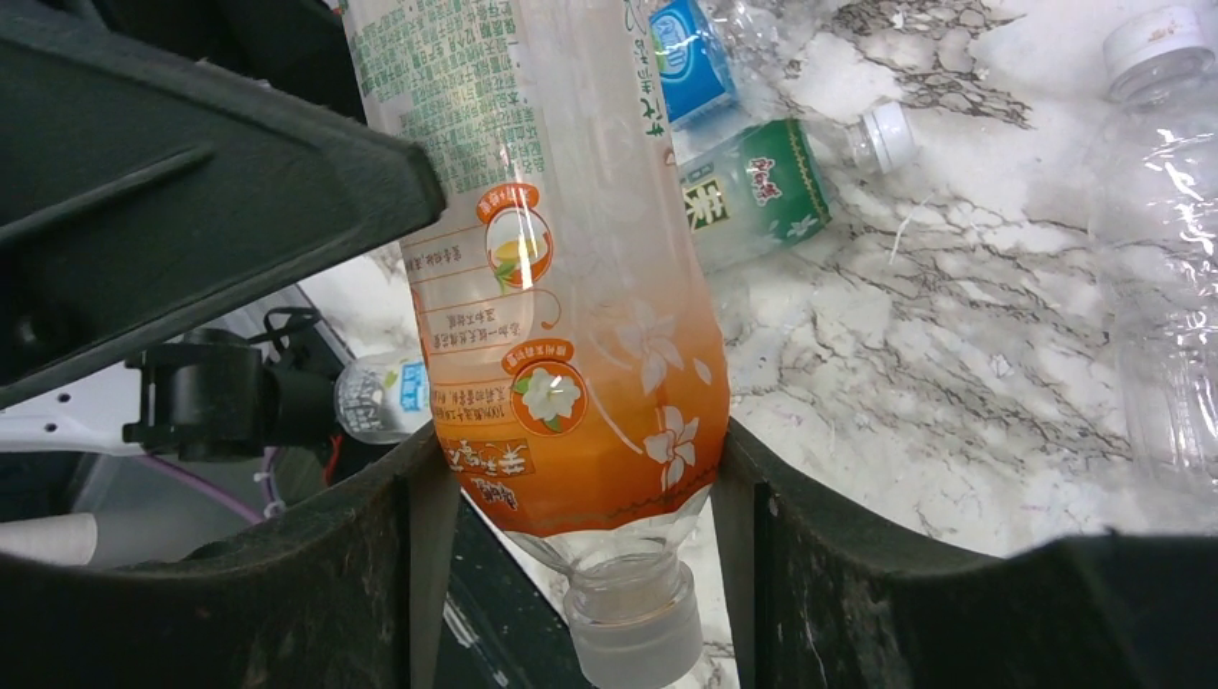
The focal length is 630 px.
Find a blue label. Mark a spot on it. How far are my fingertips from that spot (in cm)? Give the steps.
Where the fingertips would meet: at (584, 425), depth ≈ 14.9 cm
Blue label: at (412, 402), depth ≈ 39.8 cm
Forward = object depth - fingertip depth = 39.8 - 14.9 = 24.9 cm
Right of the fingertips ≈ -12.2 cm
Down from the fingertips ≈ 1.6 cm
Total distance = sqrt(forward^2 + right^2 + down^2) = sqrt(24.9^2 + (-12.2)^2 + 1.6^2) = 27.8 cm
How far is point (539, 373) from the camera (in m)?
0.105
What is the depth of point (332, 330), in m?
0.547
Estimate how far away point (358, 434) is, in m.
0.434
